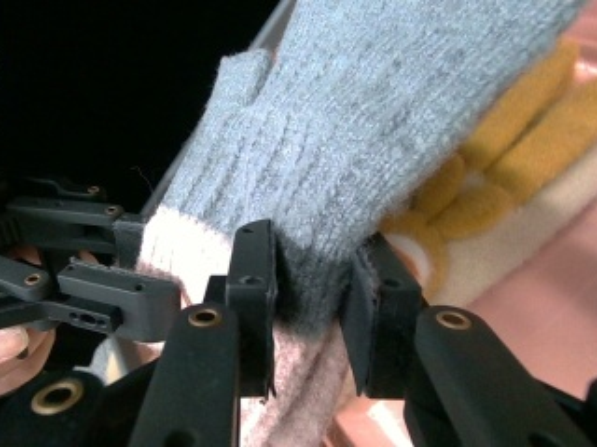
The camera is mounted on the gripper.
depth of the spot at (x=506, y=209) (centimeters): 16.5
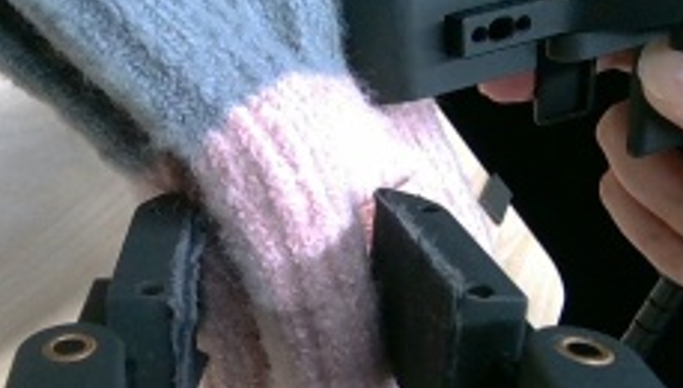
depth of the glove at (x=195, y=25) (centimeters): 9.3
